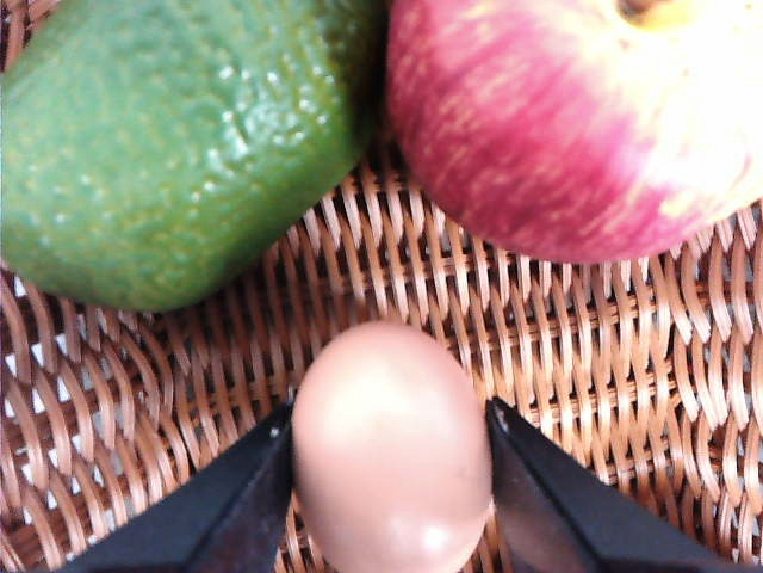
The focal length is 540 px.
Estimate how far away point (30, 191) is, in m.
0.082
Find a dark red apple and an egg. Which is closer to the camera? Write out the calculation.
Dark red apple: pixel (581, 130), depth ≈ 6.7 cm
Egg: pixel (394, 447), depth ≈ 10.3 cm
Comparison: 6.7 < 10.3
Closer: dark red apple
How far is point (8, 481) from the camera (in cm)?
10.9
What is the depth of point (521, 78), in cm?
6.7
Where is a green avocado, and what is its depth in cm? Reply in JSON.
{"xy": [175, 130], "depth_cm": 8.0}
